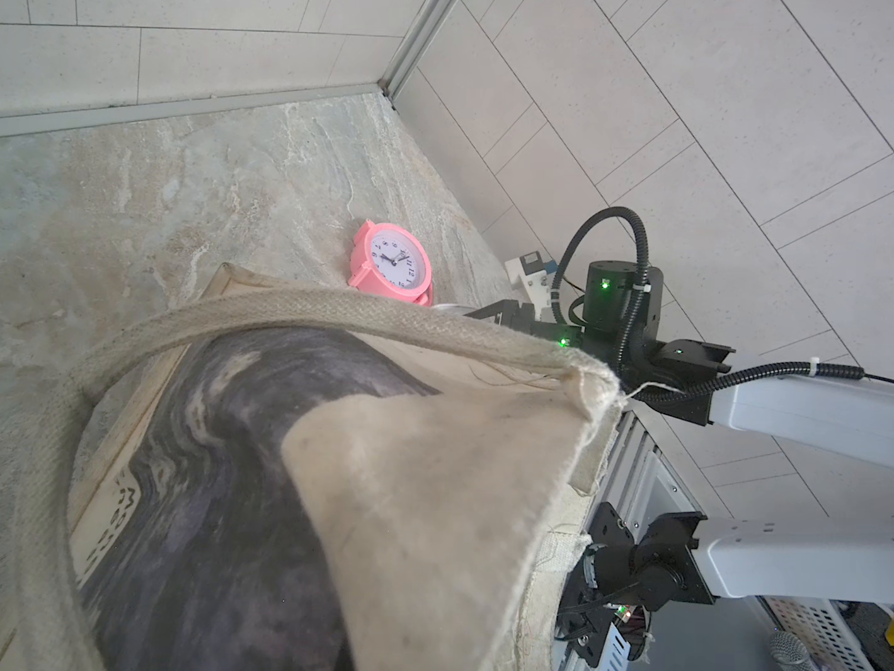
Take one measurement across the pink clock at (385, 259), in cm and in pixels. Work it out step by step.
True size ≈ 11.1 cm
Edges: (352, 252), (431, 269)
Size in pixels = √((431 − 352)² + (269 − 252)²) = 81 px
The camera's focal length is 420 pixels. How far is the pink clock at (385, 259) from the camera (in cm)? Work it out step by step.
Distance from the camera = focal length × true size / size in pixels = 420 × 11.1 / 81 = 57.6 cm
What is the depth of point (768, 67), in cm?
49.5
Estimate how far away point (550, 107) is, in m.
0.643
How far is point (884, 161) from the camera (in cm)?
47.0
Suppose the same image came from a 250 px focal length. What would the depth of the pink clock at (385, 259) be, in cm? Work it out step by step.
Distance from the camera = focal length × true size / size in pixels = 250 × 11.1 / 81 = 34.3 cm
